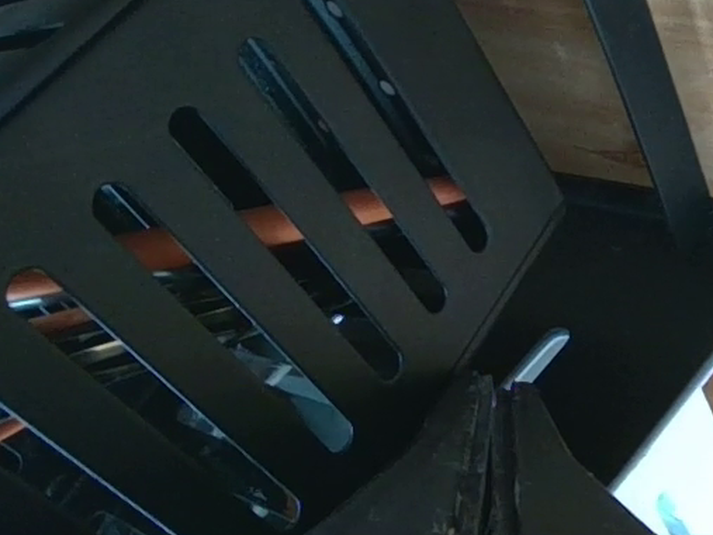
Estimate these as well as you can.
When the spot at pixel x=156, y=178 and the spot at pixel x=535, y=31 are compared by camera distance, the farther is the spot at pixel x=535, y=31.
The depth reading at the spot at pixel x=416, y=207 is 6in.
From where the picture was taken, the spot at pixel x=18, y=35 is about 5in away.
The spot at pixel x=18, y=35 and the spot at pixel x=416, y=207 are 3in apart.
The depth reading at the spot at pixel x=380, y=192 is 6in.
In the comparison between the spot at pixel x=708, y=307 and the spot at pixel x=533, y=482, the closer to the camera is the spot at pixel x=533, y=482.
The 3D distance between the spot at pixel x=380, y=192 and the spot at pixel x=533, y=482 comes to 3in.
